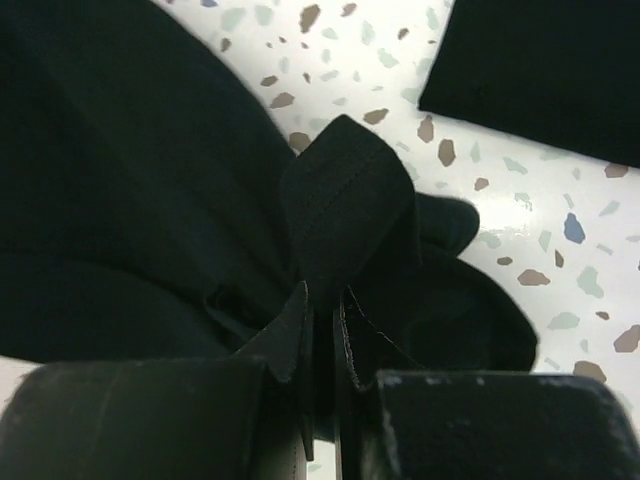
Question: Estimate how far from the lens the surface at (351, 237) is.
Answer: About 0.124m from the camera.

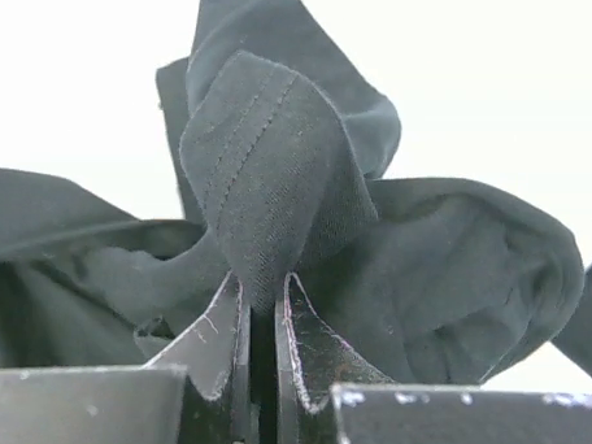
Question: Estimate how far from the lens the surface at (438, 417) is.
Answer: About 0.032m from the camera.

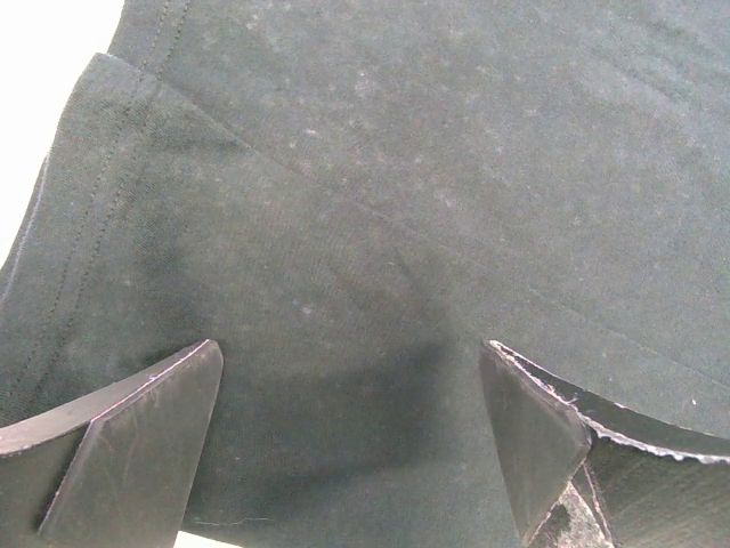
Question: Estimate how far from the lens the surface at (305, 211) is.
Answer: About 0.163m from the camera.

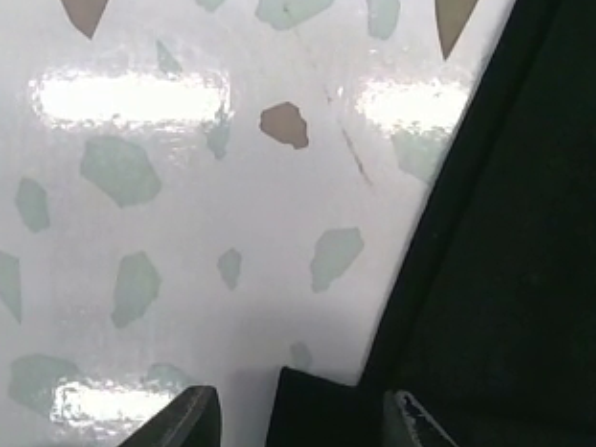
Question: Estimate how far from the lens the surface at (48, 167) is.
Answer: About 0.161m from the camera.

